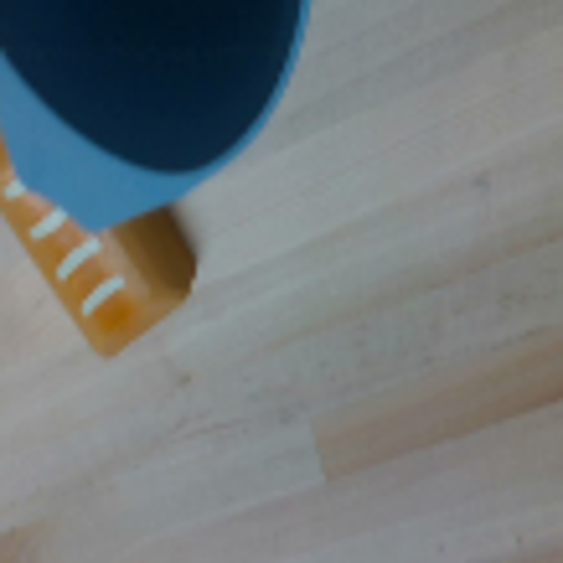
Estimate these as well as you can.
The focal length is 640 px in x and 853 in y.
Please report the distance between the lens and the spot at pixel column 38, row 224.
Answer:
Approximately 250 mm.
What's the as-the-crow-flies distance from the spot at pixel column 379, row 209 to the spot at pixel column 286, row 271?
Answer:
Approximately 46 mm.
Say the depth of the spot at pixel column 286, row 271.
Answer:
Approximately 288 mm.
From the viewpoint of this shot, is the spot at pixel column 364, row 317 under 600 mm away? Return a boolean.
Answer:
True
